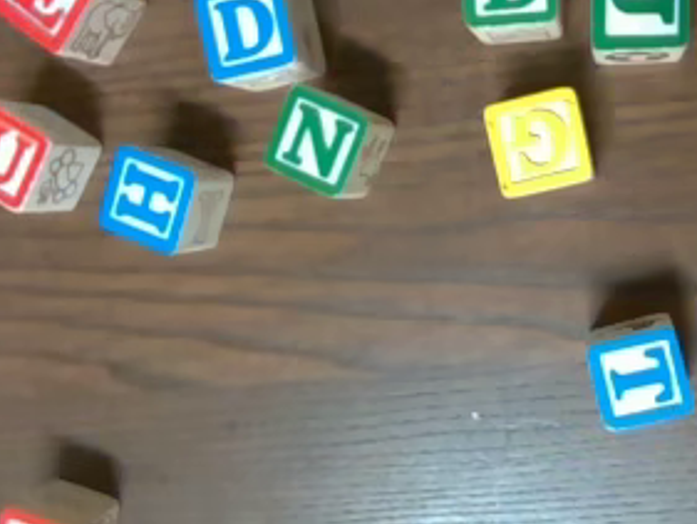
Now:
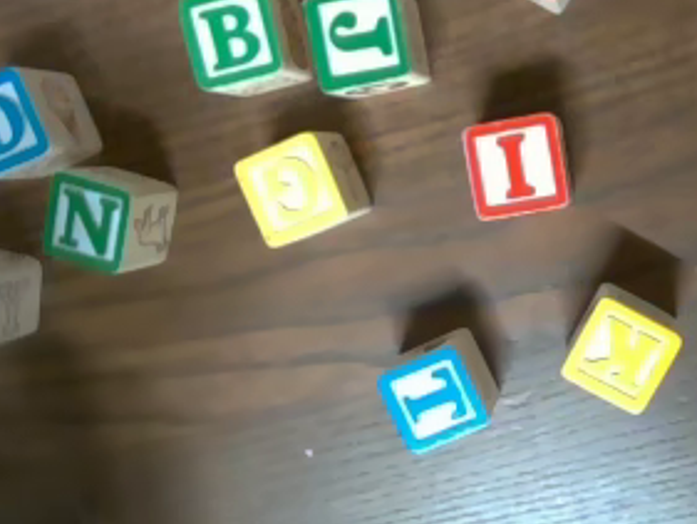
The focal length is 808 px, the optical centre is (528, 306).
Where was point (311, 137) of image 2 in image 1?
[570, 93]
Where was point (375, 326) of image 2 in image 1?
[571, 297]
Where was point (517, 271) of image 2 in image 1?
out of view
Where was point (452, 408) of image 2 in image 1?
[659, 390]
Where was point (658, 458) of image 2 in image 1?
out of view
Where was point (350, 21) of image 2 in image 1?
out of view
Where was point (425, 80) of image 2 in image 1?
[679, 58]
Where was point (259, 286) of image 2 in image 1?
[458, 238]
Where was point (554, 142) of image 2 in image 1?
out of view
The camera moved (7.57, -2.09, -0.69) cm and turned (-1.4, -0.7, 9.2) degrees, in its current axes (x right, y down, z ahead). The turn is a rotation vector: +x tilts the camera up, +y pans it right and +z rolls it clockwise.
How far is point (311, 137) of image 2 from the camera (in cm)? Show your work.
In image 1: (570, 93)
Lens distortion: small
Without the rotation = (570, 93) rotated by (1.4, 0.7, -9.2) degrees = (544, 67)
Parallax in x = 544 - 311 = 233 px
Pixels from centre = 544 - 528 = 16 px
Depth = (focal length * move right - pixels from centre * move ahead) / parallax = (808 * 7.57 - 16 * (-0.69)) / 233 = (6116.56 - (-11.04)) / 233 = 6127.6 / 233 = 26.3 cm
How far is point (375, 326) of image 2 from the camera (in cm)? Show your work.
In image 1: (571, 297)
Lens distortion: small
Without the rotation = (571, 297) rotated by (1.4, 0.7, -9.2) degrees = (577, 270)
Parallax in x = 577 - 375 = 202 px
Pixels from centre = 577 - 528 = 49 px
Depth = (focal length * move right - pixels from centre * move ahead) / parallax = (808 * 7.57 - 49 * (-0.69)) / 202 = (6116.56 - (-33.81)) / 202 = 6150.37 / 202 = 30.4 cm
